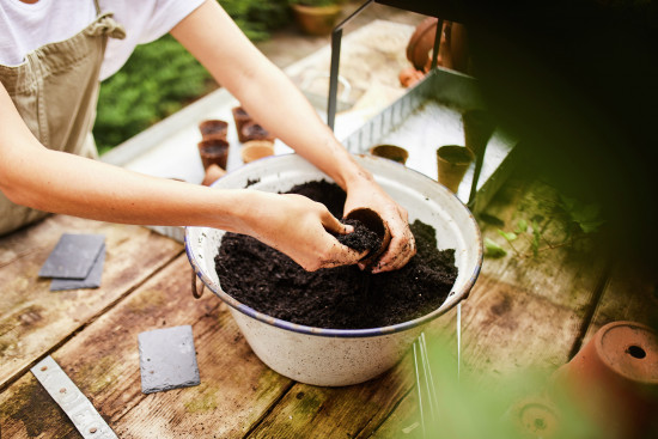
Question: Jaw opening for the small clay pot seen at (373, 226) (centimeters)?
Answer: About 6 cm, judging by the image.

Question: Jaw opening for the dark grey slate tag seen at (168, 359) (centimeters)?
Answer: About 7 cm, judging by the image.

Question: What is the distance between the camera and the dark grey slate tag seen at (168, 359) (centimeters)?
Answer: About 87 cm from the camera.

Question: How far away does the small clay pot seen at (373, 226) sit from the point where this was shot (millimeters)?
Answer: The small clay pot seen at (373, 226) sits about 838 mm away.

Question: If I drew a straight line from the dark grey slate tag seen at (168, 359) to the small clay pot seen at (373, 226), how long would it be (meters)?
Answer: Around 0.32 m.

